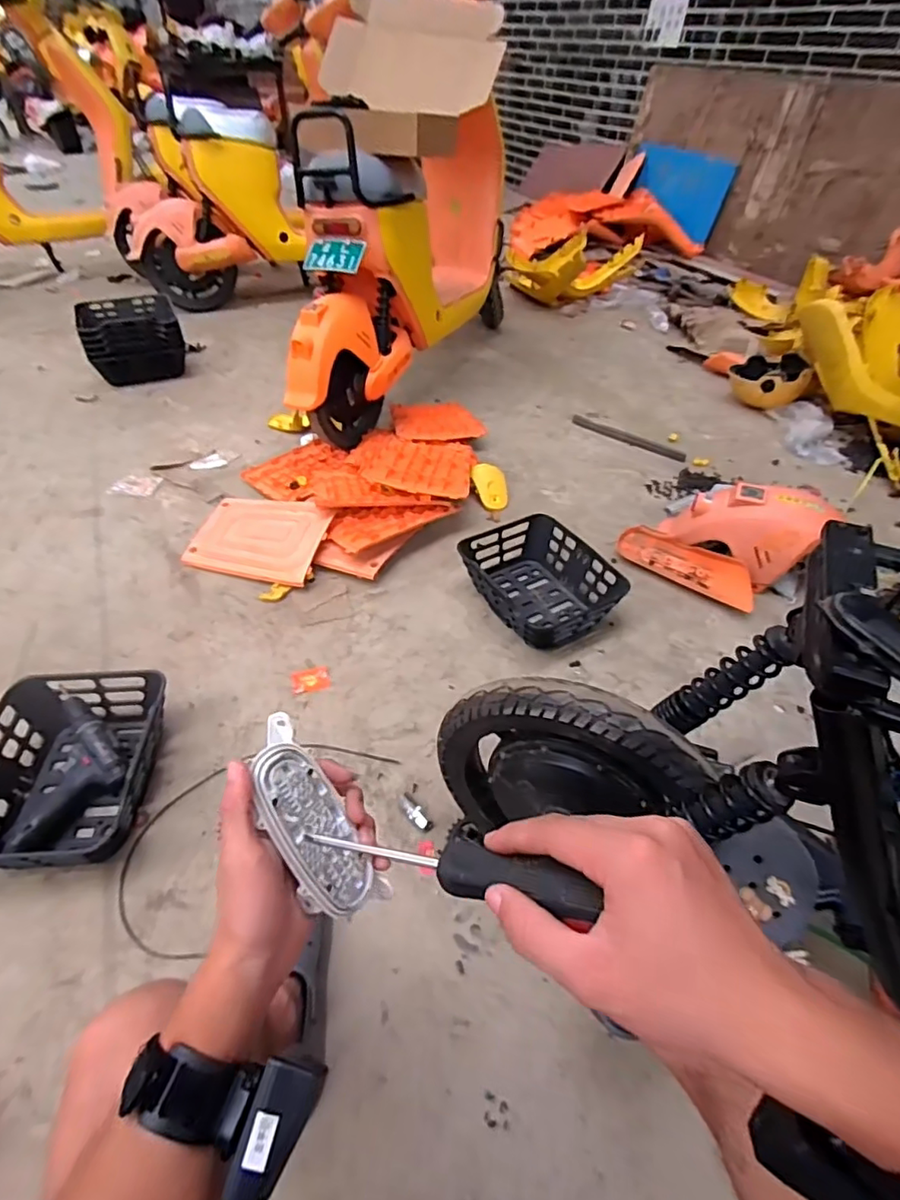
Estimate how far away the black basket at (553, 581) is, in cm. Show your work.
Opposite edges: (487, 530), (593, 630)
True size ≈ 32.7 cm
Size in the image = sqrt((593 - 487)^2 + (630 - 530)^2) = 146 px
Focal length ≈ 570 px
Depth = focal length * true size / size in the image = 570 * 32.7 / 146 = 127.7 cm
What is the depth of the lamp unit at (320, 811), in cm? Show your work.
Opposite edges: (269, 716), (371, 899)
True size ≈ 14.4 cm
Size in the image = sqrt((371 - 269)^2 + (899 - 716)^2) = 210 px
Depth = focal length * true size / size in the image = 570 * 14.4 / 210 = 39.1 cm
